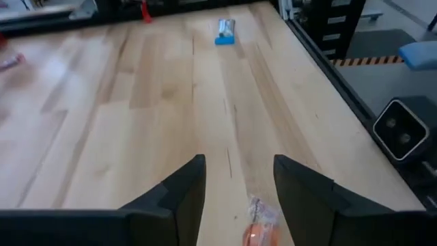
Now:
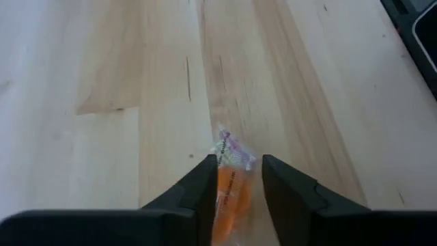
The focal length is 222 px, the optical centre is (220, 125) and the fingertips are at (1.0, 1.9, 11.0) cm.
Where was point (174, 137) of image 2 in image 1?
[222, 203]
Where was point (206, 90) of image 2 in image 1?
[242, 171]
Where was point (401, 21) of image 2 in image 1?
[367, 124]
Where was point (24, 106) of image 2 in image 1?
[117, 183]
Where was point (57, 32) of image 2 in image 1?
[138, 134]
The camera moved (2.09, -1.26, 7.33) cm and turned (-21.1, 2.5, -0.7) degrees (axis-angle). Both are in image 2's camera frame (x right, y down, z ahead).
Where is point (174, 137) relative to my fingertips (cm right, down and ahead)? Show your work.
In image 1: (222, 203)
Lens distortion: small
Without the rotation = (222, 203) rotated by (21.1, -2.5, 0.7) degrees = (212, 118)
Disparity in x = 212 - 174 = 38 px
Pixels from centre = 212 - 220 = -8 px
Depth = (focal length · move right - pixels from centre · move ahead) / disparity = (222 · 2.09 - (-8) · 7.33) / 38 = (463.98 - (-58.64)) / 38 = 522.62 / 38 = 13.8 cm
Right of the camera = (x - centre x) · depth / focal length = (174 - 220) · 13.8 / 222 = -2.9 cm
Down from the camera = (y - centre y) · depth / focal length = (137 - 125) · 13.8 / 222 = 0.7 cm
From the fingertips = (right, down, depth) - fingertips = (-2.9, 0.7, 13.8) - (1.0, 1.9, 11.0) = (-3.9, -1.2, 2.8) cm
Between the fingers? no
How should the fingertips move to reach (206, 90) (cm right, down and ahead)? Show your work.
In image 1: (242, 171)
Lens distortion: small
Without the rotation = (242, 171) rotated by (21.1, -2.5, 0.7) degrees = (232, 88)
Disparity in x = 232 - 206 = 26 px
Pixels from centre = 232 - 220 = 12 px
Depth = (focal length · move right - pixels from centre · move ahead) / disparity = (222 · 2.09 - 12 · 7.33) / 26 = (463.98 - 87.96) / 26 = 376.02 / 26 = 14.5 cm
Right of the camera = (x - centre x) · depth / focal length = (206 - 220) · 14.5 / 222 = -0.9 cm
Down from the camera = (y - centre y) · depth / focal length = (90 - 125) · 14.5 / 222 = -2.3 cm
From the fingertips = (right, down, depth) - fingertips = (-0.9, -2.3, 14.5) - (1.0, 1.9, 11.0) = (-1.9, -4.2, 3.5) cm
Between the fingers? no
